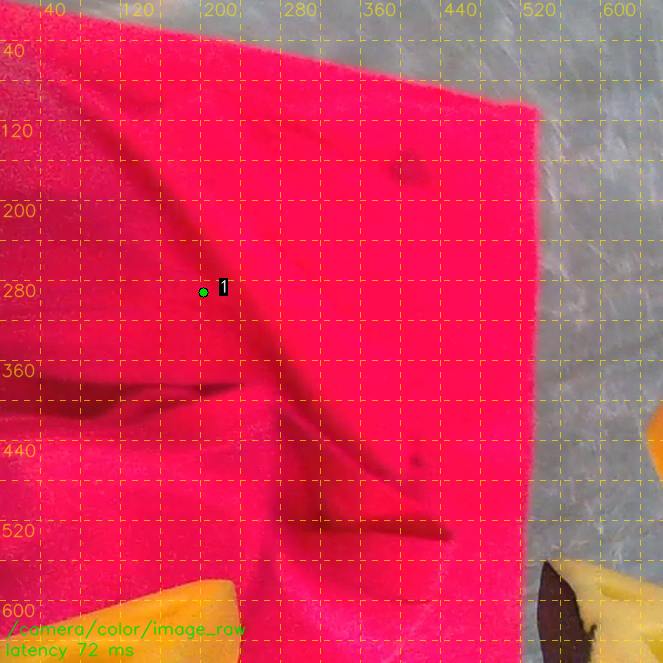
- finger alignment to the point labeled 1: 6.1 cm left / 0.9 cm up
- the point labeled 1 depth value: 19.8 cm
